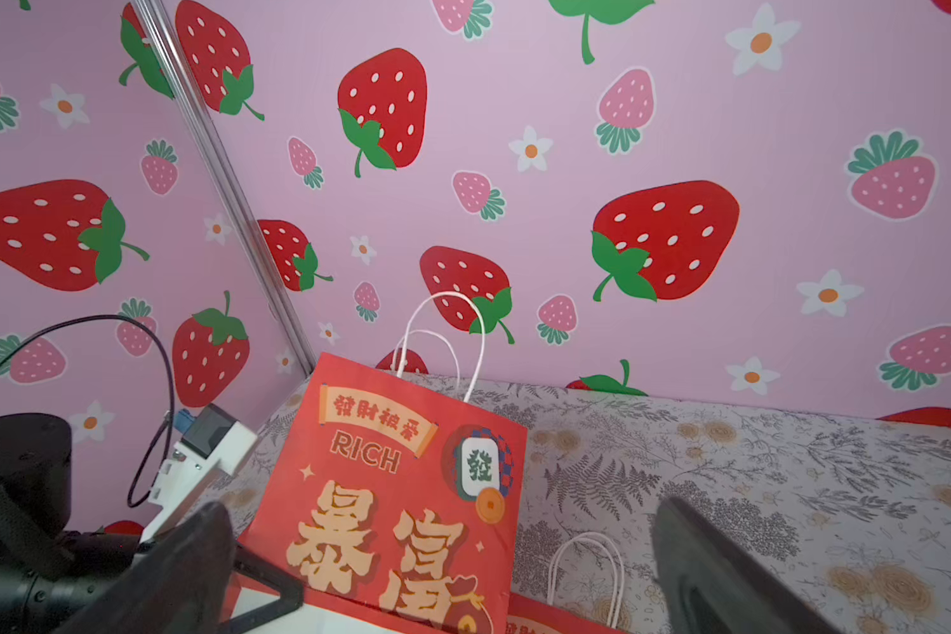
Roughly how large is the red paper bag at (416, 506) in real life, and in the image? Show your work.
Real span ≈ 19.9 cm
Endpoints: (281, 454), (513, 544)
Span in the image = √((513 − 281)² + (544 − 454)²) = 249 px
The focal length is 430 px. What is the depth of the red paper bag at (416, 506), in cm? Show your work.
Distance from the camera = focal length × real span ÷ span in the image = 430 × 19.9 ÷ 249 = 34.4 cm
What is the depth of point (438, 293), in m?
0.824
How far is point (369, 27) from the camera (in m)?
0.642
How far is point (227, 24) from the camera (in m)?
0.749
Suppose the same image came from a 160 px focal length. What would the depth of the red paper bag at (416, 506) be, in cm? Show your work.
Distance from the camera = focal length × real span ÷ span in the image = 160 × 19.9 ÷ 249 = 12.8 cm
